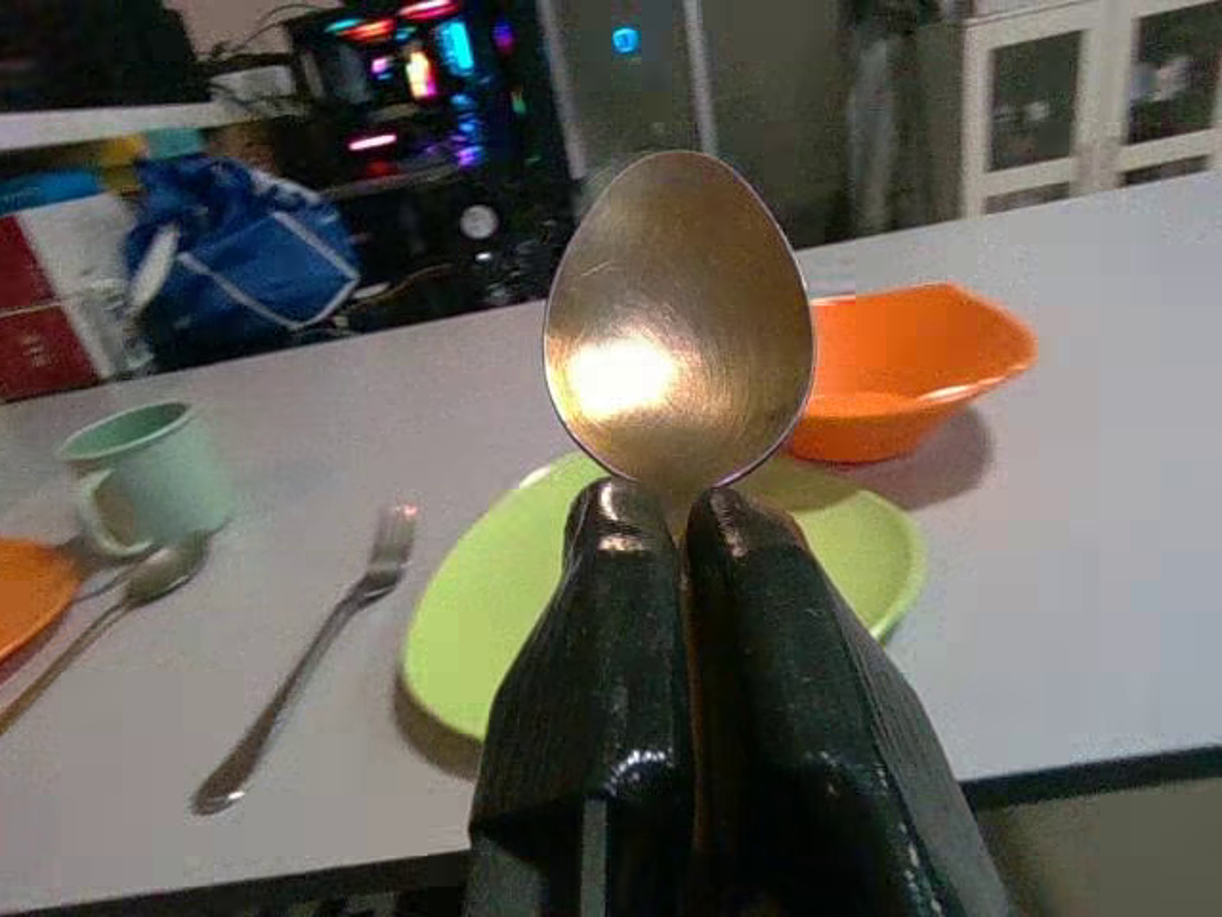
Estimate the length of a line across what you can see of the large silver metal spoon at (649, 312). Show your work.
Real span ≈ 4.3 cm
Edge pixels: (552, 284), (812, 359)
Span in pixels = √((812 - 552)² + (359 - 284)²) = 271 px
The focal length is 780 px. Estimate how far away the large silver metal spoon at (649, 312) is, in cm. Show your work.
Distance from the camera = focal length × real span / span in pixels = 780 × 4.3 / 271 = 12.4 cm
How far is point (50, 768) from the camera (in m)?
0.337
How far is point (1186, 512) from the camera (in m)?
0.342
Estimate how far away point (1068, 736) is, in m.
0.254
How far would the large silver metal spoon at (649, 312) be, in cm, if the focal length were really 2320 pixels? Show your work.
Distance from the camera = focal length × real span / span in pixels = 2320 × 4.3 / 271 = 36.8 cm
